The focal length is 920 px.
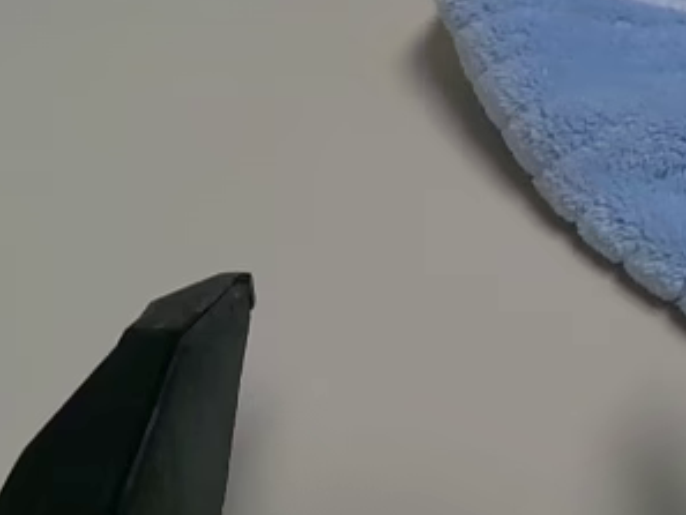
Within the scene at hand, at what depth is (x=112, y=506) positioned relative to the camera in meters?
0.08

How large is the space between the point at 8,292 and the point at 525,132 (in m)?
0.12

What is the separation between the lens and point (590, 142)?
20.5cm

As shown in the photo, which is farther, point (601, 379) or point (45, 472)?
point (601, 379)

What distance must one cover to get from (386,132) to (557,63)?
4.5 cm

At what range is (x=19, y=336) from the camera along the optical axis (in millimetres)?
198

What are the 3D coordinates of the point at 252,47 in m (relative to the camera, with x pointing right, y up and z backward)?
(-0.024, 0.057, -0.250)

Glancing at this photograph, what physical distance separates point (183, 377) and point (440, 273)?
107 mm

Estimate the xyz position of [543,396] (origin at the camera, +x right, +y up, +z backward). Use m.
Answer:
(0.039, -0.027, -0.178)

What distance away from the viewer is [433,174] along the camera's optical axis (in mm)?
216

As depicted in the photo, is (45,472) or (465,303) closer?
(45,472)

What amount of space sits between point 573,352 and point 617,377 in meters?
0.01

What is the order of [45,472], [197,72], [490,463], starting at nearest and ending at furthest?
[45,472] → [490,463] → [197,72]

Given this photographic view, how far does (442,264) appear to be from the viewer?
199mm

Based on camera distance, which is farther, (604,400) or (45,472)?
(604,400)

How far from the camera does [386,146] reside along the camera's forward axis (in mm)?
223

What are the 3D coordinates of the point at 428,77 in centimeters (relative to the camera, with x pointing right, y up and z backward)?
(2.3, 4.7, -23.7)

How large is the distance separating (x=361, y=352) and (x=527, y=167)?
0.06 metres

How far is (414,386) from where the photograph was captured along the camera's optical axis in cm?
18.1

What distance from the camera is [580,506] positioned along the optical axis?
16.4 cm

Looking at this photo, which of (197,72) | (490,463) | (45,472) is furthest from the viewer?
(197,72)

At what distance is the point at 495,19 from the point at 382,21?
0.146ft

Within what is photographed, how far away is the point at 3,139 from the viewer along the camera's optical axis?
9.23 inches
